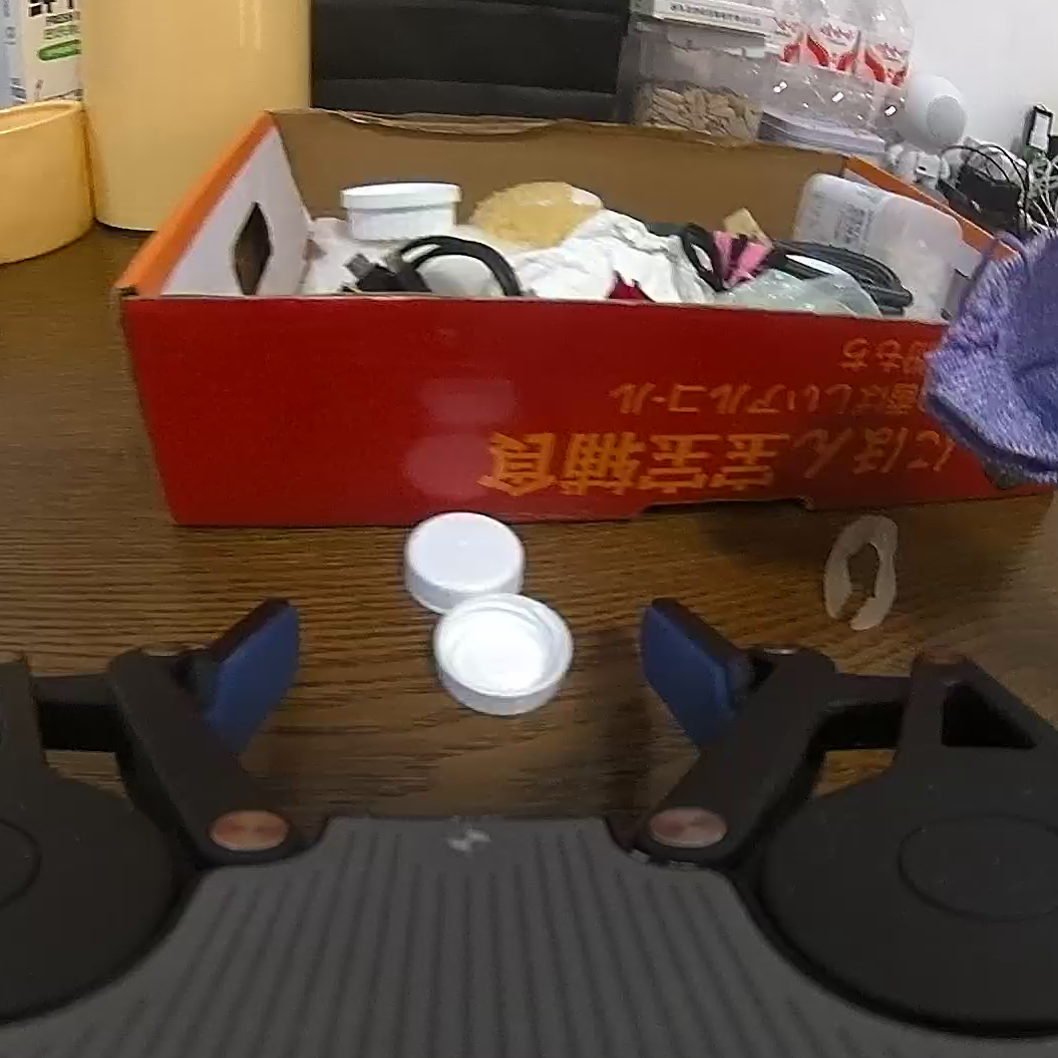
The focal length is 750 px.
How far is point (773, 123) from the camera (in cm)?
54.0
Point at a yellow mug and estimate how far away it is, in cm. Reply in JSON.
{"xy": [10, 175], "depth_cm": 33.3}
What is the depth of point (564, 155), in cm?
36.9
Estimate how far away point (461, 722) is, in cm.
15.5
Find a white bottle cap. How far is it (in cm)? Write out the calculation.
Position in the image: (500, 651)
Opposite edges: (434, 654), (571, 654)
Apparent size = 571 − 434 = 137 px
Actual size ≈ 3.0 cm
Distance from the camera = focal length × actual size / apparent size = 750 × 3.0 / 137 = 16.4 cm
